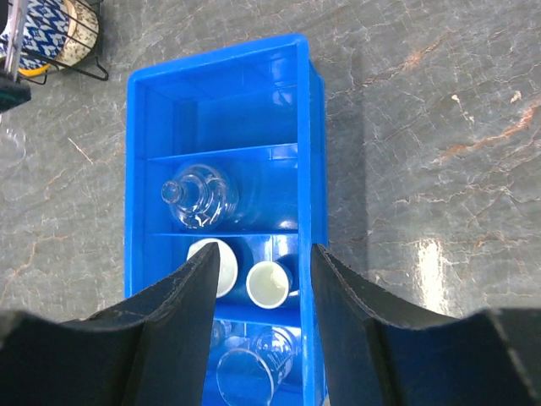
Operator: How far off is pixel x=94, y=288 from whoever took this picture (centimetres)? Leave out the unit.
Robot: 46.7
Operator: Distance of pixel x=65, y=242 from the lens (centimetres)? Leave out the unit.
Robot: 49.4
Operator: Looking at this photo, what's the depth of pixel x=361, y=212 (centimetres)? Leave out the unit.
Robot: 33.6
Operator: How much farther from the camera is pixel x=466, y=28 than pixel x=190, y=284 (centimetres)? Leave out the unit.
Robot: 21.3
Operator: what is distance of pixel x=220, y=163 to the camera
(in centimetres) Leave out the unit.
Robot: 38.0
Operator: what is distance of pixel x=263, y=99 to the camera
(in centimetres) Leave out the unit.
Robot: 37.8
Operator: Judging from the image, how far is pixel x=65, y=242 from pixel x=190, y=284 (centimetres)? Leave out the unit.
Robot: 49.0
